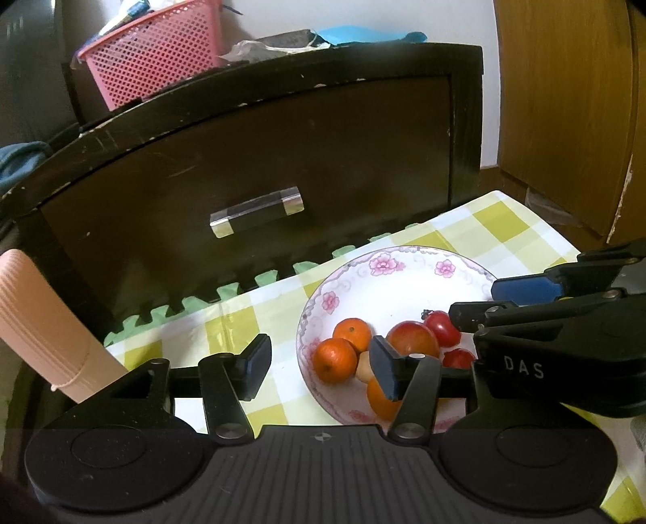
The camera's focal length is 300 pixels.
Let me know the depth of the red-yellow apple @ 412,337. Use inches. ~8.1 in
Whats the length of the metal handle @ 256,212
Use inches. ~3.6 in
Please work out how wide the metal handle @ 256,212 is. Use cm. ~2.7 cm
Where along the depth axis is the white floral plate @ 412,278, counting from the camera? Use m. ~0.284 m
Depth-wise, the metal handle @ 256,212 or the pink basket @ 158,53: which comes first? The metal handle
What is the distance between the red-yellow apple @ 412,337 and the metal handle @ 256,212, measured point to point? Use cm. ~17.8 cm
